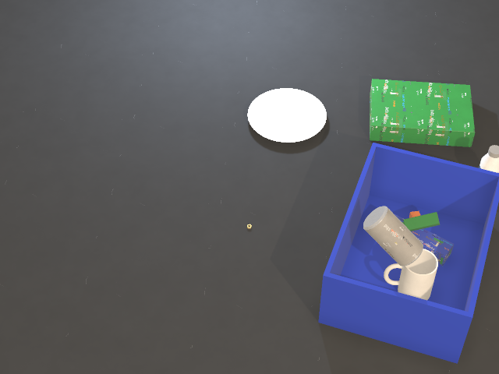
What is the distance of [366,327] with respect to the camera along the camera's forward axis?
6.023 ft

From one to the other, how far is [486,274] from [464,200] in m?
0.179

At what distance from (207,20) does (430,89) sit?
0.707m

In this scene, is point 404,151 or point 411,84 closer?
point 404,151

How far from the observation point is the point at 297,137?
2244mm

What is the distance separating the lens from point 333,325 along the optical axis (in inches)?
73.69

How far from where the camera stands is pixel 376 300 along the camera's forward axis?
175.6cm

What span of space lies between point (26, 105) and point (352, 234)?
0.962 m

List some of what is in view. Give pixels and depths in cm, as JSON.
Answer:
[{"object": "can", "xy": [393, 236], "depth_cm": 179.4}, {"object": "plate", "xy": [287, 115], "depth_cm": 231.1}]

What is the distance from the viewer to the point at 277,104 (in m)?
2.341

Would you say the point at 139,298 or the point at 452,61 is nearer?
the point at 139,298

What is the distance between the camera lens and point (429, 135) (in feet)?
7.284

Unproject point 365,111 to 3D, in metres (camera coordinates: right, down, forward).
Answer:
(0.307, -0.202, 2.328)

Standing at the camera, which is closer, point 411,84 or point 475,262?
point 475,262

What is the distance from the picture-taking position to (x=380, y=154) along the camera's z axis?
2.013 m

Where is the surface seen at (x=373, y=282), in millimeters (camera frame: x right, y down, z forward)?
(275, 212, 1950)

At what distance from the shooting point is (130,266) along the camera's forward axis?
1.985m

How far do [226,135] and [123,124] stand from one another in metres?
0.274
